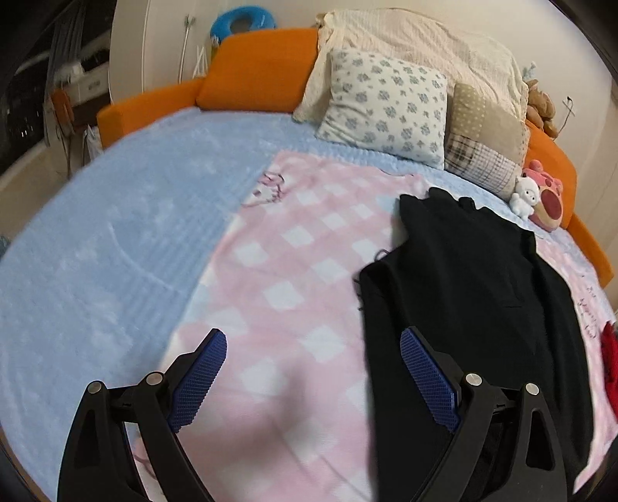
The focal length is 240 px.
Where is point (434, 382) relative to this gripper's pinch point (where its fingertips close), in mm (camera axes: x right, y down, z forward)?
(46, 7, -56)

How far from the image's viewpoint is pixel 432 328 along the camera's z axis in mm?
246

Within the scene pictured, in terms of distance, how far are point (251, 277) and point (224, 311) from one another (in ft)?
0.176

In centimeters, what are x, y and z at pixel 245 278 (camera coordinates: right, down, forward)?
(-7.6, 1.1, 27.3)

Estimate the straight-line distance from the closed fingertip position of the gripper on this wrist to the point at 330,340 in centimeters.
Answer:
12.0

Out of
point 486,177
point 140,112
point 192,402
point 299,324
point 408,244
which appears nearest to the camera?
point 192,402

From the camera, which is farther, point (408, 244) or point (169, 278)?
point (408, 244)

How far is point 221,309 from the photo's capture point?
0.241 metres

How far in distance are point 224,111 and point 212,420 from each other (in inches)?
37.10

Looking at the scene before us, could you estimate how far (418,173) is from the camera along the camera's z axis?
559mm

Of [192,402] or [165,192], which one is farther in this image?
[165,192]

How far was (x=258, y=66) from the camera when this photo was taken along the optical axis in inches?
25.39

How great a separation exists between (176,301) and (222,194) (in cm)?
20.5

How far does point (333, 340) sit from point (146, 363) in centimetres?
19.4

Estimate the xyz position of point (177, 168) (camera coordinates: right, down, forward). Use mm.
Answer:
(-263, -198, 394)

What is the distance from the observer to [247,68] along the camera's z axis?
65.1 cm

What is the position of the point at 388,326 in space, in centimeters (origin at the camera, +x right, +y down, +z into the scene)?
(8.4, 6.4, 25.2)

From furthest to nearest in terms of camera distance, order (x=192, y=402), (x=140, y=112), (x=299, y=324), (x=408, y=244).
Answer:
(x=140, y=112) > (x=408, y=244) > (x=299, y=324) > (x=192, y=402)

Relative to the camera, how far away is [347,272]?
1.007ft

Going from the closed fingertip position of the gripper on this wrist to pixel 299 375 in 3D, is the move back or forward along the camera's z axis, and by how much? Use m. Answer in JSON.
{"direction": "forward", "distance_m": 0.082}

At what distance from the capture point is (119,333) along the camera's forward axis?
0.624 feet

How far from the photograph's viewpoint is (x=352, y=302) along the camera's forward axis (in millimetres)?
278

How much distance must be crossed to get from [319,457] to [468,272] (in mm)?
308

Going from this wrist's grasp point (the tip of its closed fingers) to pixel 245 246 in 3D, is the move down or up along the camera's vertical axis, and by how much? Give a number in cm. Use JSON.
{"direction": "up", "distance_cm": 6.3}

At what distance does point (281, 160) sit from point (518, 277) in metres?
0.531

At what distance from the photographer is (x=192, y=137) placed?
496 mm
